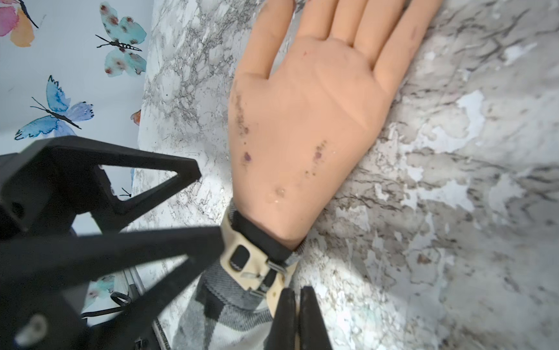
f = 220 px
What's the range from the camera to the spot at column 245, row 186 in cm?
11 centimeters.
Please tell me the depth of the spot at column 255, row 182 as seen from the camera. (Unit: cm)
11 centimeters.
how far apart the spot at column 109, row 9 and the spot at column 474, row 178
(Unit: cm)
76 centimeters.
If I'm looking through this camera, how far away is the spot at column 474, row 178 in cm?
8 centimeters.
